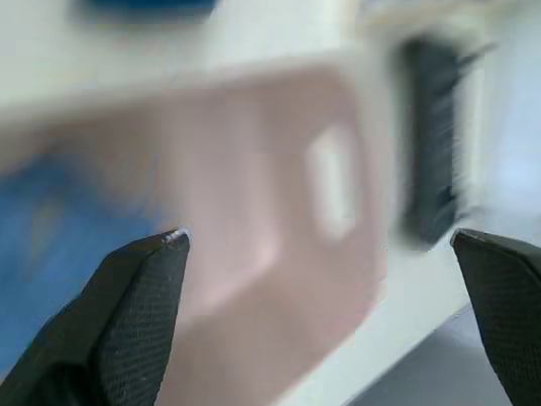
Q: Need to know the nearer one: the surface at 234,283 or the surface at 123,384.
A: The surface at 123,384
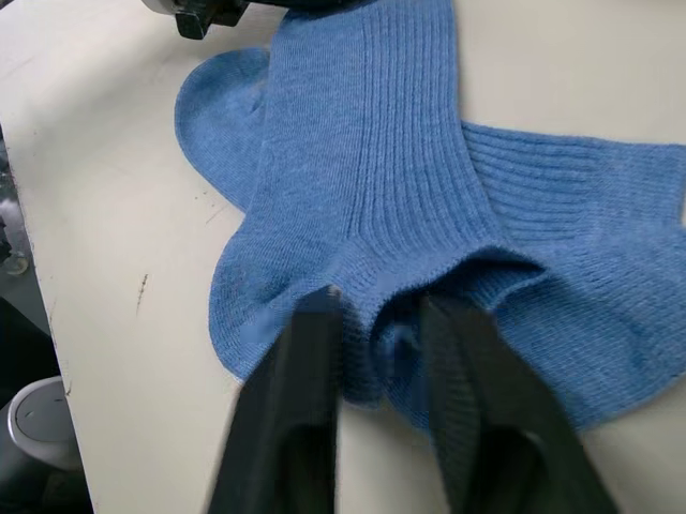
Q: Need to know the nearer one: the surface at 627,225 or the surface at 27,192.
A: The surface at 627,225
